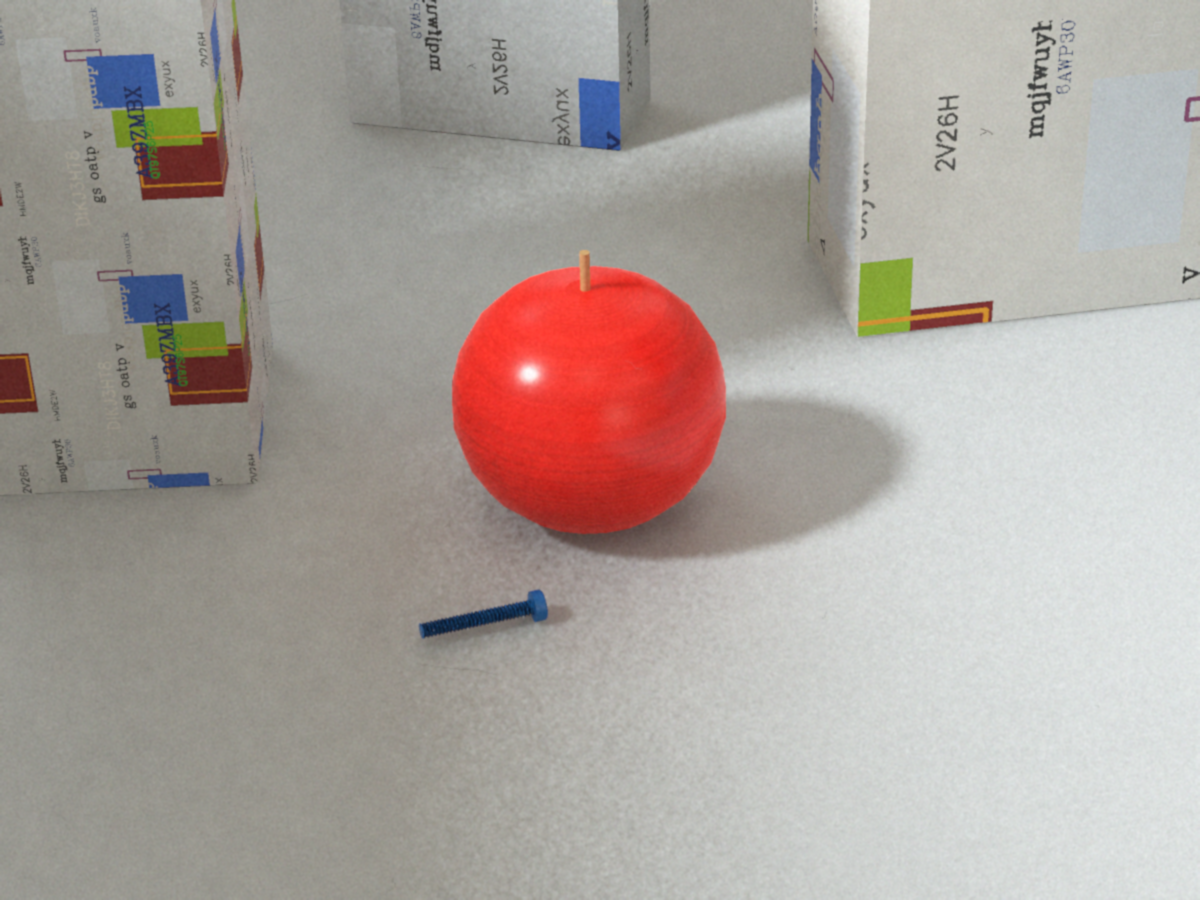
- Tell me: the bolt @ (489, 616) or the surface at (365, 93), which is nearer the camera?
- The bolt @ (489, 616).
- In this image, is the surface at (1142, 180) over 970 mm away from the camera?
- No.
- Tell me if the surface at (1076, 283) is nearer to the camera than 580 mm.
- No.
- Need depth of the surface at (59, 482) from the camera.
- 662 mm.
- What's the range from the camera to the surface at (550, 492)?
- 615 mm.
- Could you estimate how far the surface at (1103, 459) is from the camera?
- 667 mm.
